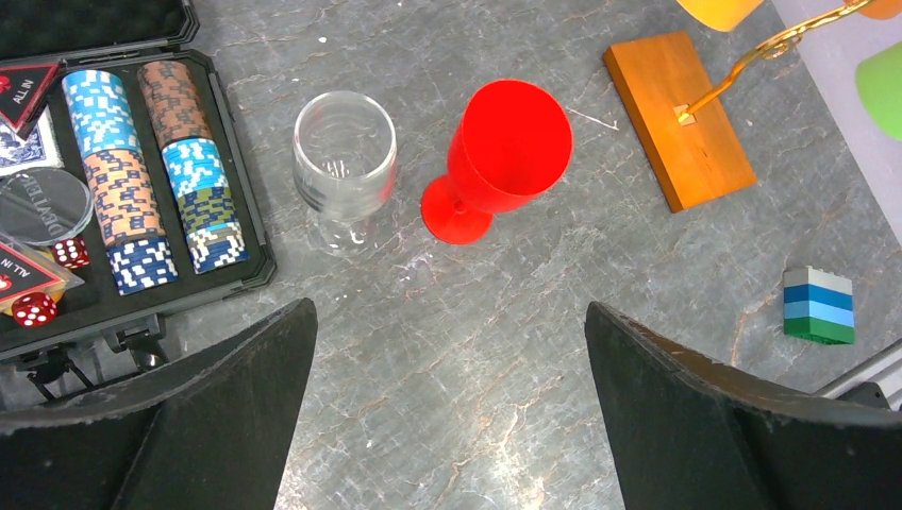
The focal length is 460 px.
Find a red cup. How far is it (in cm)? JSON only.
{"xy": [512, 142], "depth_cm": 36.6}
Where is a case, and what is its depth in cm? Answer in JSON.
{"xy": [95, 34], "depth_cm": 36.1}
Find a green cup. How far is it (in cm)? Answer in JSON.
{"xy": [878, 73], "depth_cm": 39.1}
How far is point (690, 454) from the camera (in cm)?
8.3
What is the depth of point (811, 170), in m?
0.60
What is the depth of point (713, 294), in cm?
52.2
